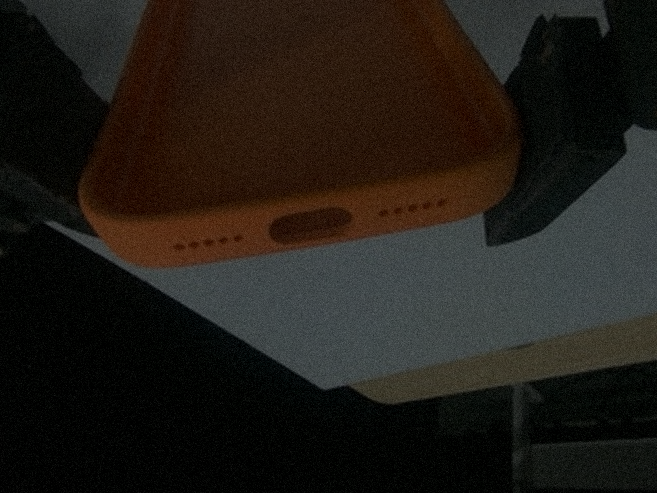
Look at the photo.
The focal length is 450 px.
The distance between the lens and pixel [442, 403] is 83 in.
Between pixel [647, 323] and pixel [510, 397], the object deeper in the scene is pixel [510, 397].
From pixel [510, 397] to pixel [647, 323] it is 69 in.
